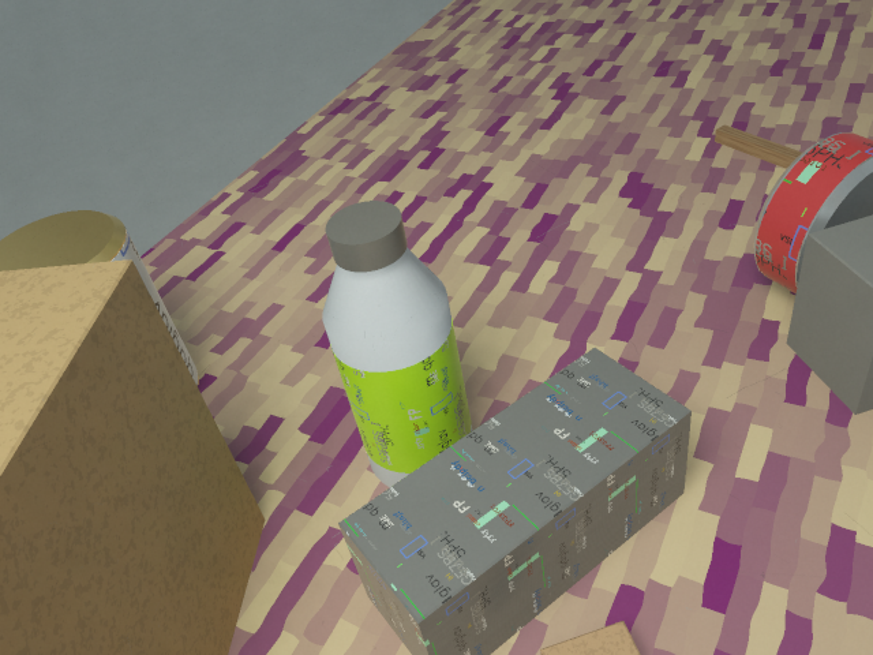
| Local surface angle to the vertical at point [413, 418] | 0° |
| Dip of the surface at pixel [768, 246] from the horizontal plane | 89° |
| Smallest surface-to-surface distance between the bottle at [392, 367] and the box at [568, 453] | 2.4 centimeters |
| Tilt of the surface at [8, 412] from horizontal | 0° |
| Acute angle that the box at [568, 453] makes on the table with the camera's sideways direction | 36° |
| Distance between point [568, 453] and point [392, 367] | 7.8 centimeters |
